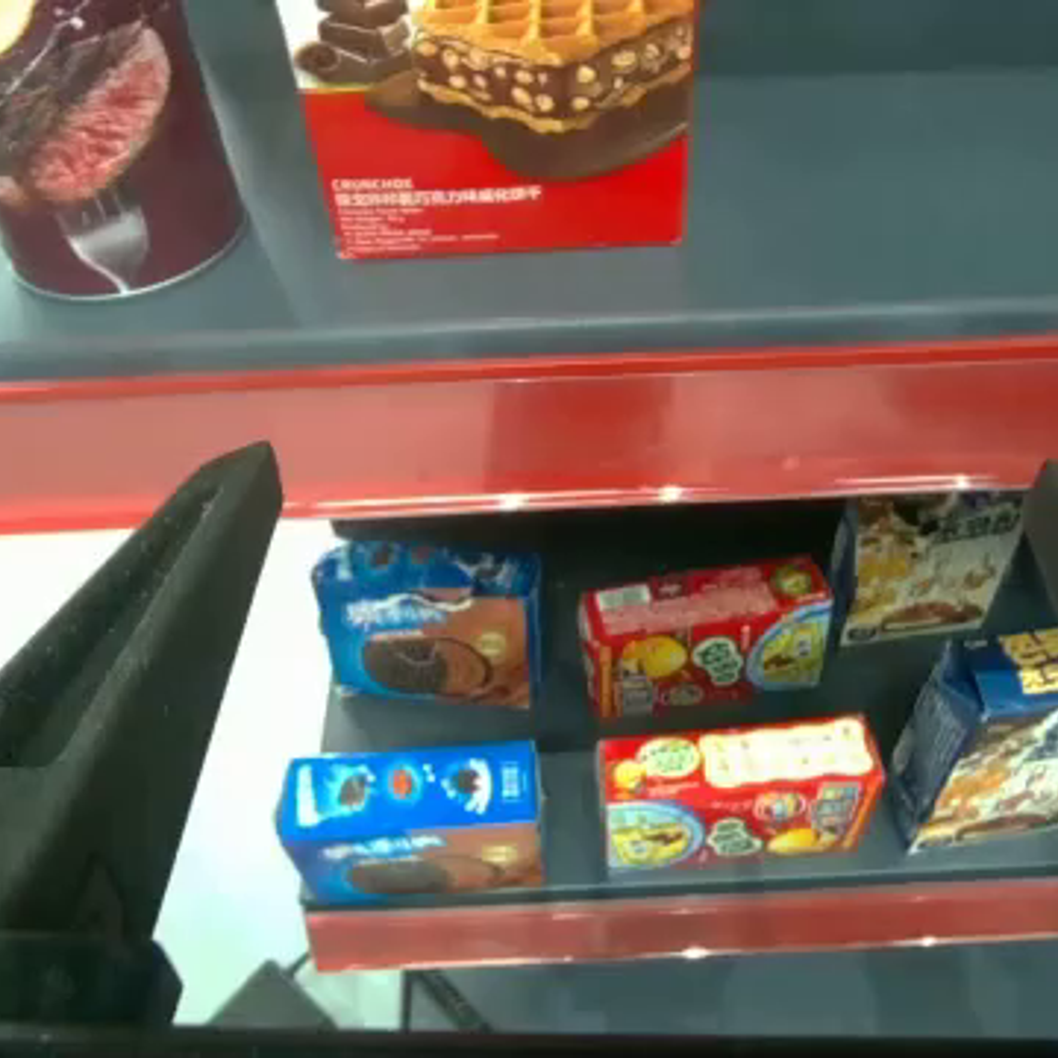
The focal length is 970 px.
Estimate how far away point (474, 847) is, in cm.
46.0
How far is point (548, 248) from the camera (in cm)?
24.5
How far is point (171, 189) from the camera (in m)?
0.226
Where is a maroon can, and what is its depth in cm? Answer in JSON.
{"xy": [57, 77], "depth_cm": 19.9}
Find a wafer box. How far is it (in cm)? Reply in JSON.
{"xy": [501, 107], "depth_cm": 21.7}
